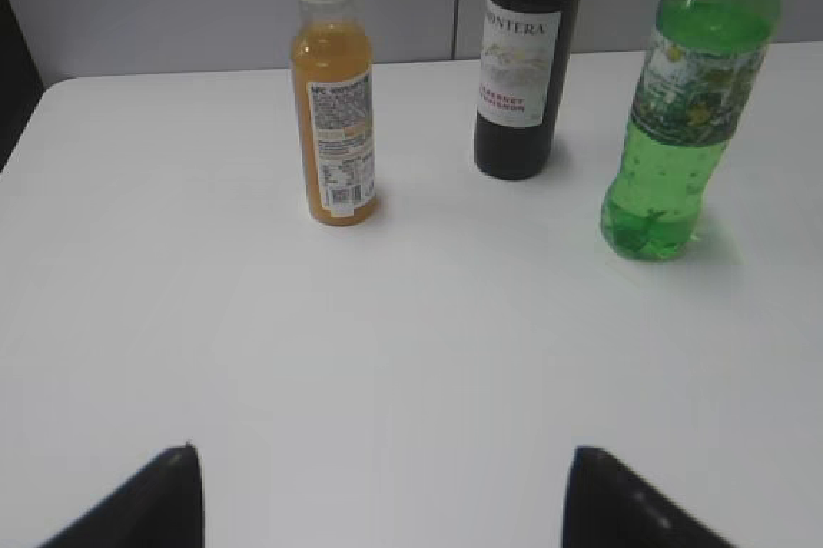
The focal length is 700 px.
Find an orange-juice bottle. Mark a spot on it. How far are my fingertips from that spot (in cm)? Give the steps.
Where the fingertips would meet: pixel (382, 503), depth ~ 12.0 cm
Orange-juice bottle: pixel (331, 47), depth ~ 43.8 cm
Forward = object depth - fingertip depth = 43.8 - 12.0 = 31.8 cm
Right of the fingertips ~ -2.6 cm
Down from the fingertips ~ -19.8 cm
Distance = sqrt(forward**2 + right**2 + down**2) = sqrt(31.8**2 + (-2.6)**2 + (-19.8)**2) = 37.6 cm
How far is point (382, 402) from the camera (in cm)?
42.4
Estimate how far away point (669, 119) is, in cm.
41.0
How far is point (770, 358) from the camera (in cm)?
44.4
